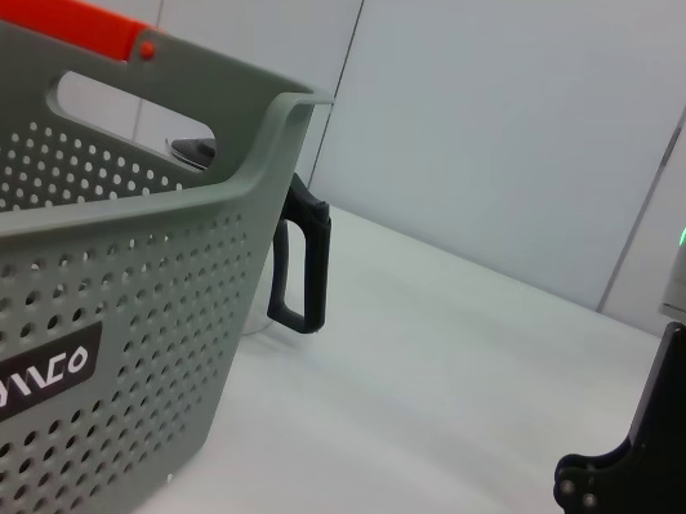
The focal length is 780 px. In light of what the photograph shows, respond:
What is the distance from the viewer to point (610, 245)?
2.950 feet

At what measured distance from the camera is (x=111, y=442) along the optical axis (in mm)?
294

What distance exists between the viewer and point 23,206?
1.509 feet

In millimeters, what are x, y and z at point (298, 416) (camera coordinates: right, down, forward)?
(-27, 97, 477)

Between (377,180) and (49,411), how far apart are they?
0.775 m

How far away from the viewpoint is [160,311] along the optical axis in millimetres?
290

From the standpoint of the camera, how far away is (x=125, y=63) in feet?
1.391

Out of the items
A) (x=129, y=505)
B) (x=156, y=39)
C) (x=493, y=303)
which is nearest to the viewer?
(x=129, y=505)

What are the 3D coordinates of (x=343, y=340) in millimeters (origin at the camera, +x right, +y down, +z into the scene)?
(0, 65, 612)

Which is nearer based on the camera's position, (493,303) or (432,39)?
(493,303)

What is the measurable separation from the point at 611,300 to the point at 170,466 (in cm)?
67.1

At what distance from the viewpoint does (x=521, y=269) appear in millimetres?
945

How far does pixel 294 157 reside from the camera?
0.354m

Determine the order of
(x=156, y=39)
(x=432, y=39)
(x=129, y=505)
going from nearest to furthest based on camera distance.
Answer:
(x=129, y=505) < (x=156, y=39) < (x=432, y=39)

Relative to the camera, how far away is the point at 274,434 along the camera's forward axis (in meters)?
0.448

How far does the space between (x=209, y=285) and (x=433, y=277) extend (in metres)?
0.548

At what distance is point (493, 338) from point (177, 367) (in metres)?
0.448

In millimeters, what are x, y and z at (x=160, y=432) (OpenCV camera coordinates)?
(-78, 75, 335)

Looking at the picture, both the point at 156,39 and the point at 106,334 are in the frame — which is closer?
the point at 106,334

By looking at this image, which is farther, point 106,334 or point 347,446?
point 347,446

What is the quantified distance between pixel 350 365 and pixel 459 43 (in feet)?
1.648

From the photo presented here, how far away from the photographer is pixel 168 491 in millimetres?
370
